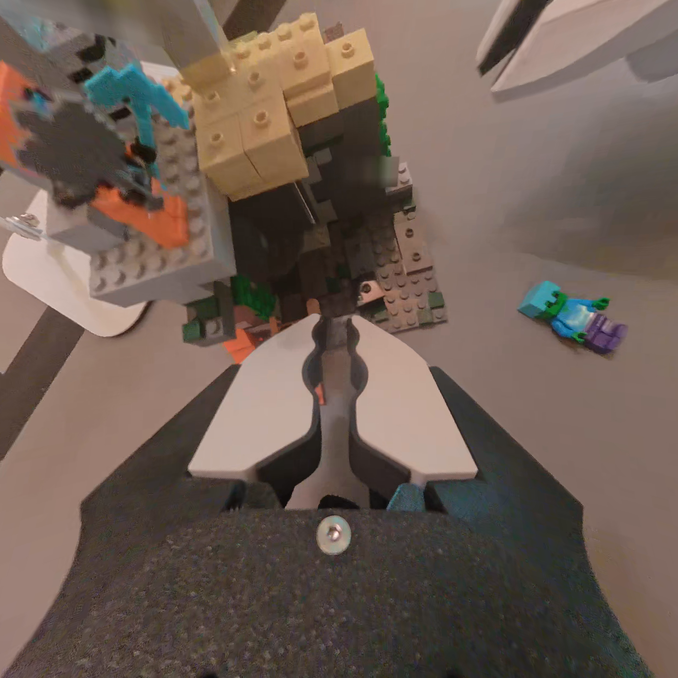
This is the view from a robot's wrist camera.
Operator: Tell me the distance from the viewpoint to pixel (434,432). No need to be exact. Use a full sentence.
Robot: The distance between the lens and pixel (434,432) is 3 inches.
Operator: Now find how far pixel (480,657) is from pixel (492,400). No need to be exact. Use a full sentence.
Robot: As the crow flies, pixel (492,400) to pixel (480,657) is 5 inches.
Operator: Am I right that pixel (525,452) is closer to the camera than pixel (612,298), or not?
Robot: Yes
Operator: What distance separates pixel (599,567) from the camera? No need to be exact. Use a full sentence.
Robot: Seen from the camera, pixel (599,567) lies at a depth of 5 inches.
Operator: What's the depth to pixel (65,508)? No need to be exact. Use a full sentence.
Robot: The camera's distance to pixel (65,508) comes out to 8 inches.
